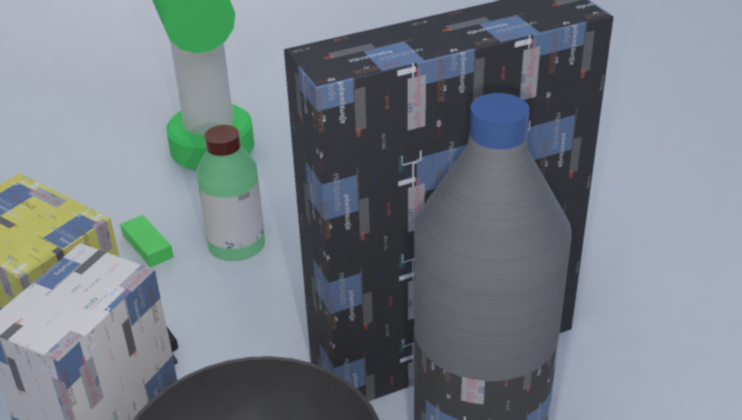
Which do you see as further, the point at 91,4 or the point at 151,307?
the point at 91,4

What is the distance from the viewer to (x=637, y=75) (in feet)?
3.79

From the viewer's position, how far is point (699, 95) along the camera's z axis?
1117 millimetres

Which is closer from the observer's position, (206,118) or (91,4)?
(206,118)

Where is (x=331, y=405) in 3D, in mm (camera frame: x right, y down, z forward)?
(-28, 139, 702)

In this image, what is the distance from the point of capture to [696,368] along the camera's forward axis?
0.78 metres

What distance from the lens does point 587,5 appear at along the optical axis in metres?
0.66

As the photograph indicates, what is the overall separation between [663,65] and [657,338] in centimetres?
47.2

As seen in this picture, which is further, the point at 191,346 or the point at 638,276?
the point at 638,276

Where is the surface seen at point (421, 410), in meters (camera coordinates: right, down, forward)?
(0.032, 0.126, 0.621)

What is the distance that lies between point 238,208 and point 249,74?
13.87 inches

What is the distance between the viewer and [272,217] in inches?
37.56

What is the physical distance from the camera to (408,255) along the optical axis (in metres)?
0.69

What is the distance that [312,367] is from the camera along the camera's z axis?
70.1 cm

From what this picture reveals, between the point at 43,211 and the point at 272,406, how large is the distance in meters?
0.26

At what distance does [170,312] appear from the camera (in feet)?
2.79

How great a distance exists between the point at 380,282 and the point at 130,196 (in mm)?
388
